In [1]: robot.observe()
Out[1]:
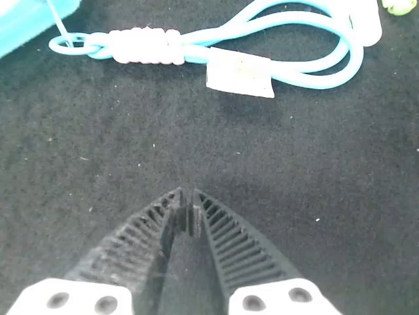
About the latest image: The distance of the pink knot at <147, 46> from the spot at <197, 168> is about 7 cm.
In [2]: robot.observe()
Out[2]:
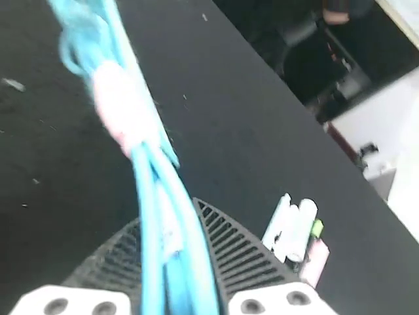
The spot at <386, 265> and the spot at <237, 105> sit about 29 cm from each other.
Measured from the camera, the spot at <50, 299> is 7 cm away.
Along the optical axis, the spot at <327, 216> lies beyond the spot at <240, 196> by 5 cm.
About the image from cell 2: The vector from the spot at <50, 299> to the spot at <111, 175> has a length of 21 cm.
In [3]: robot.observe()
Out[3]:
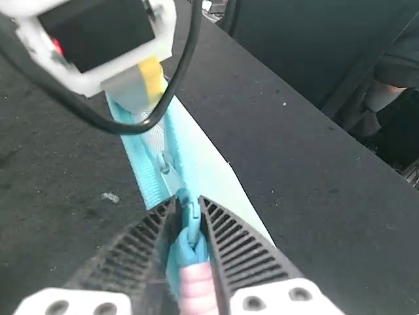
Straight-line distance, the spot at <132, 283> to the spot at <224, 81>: 37 cm.
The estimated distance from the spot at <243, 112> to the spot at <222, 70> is 8 cm.
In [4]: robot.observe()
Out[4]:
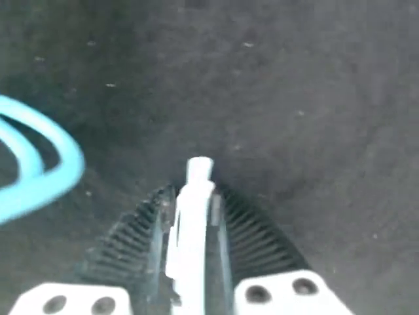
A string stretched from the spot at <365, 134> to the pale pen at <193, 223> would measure 7 cm.
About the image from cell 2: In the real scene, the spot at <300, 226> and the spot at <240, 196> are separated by 9 cm, point to point.
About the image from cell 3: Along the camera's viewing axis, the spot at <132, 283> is 8 cm out.
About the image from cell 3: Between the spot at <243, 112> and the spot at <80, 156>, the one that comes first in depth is the spot at <80, 156>.
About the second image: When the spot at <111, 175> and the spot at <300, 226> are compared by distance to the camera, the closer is the spot at <111, 175>.
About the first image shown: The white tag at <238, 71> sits 16 cm from the camera.
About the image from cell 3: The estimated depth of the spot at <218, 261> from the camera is 9 cm.
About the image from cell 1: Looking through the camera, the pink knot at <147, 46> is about 16 cm away.
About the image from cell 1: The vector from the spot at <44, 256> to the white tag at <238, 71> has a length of 14 cm.
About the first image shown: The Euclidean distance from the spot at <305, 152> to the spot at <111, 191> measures 11 cm.
